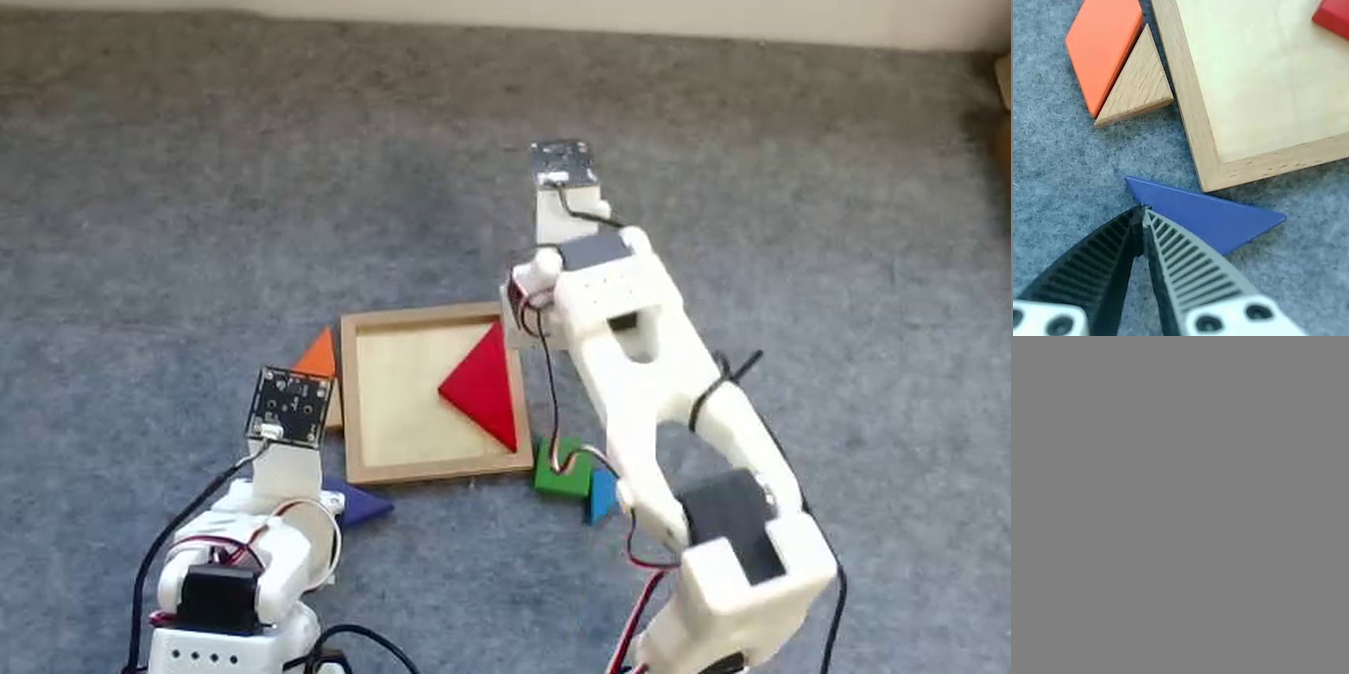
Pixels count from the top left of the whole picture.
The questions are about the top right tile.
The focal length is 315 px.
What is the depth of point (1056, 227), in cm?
13.3
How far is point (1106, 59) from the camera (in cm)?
12.9
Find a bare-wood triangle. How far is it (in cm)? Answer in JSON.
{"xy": [1137, 87], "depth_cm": 12.7}
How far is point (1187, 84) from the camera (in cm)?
12.7
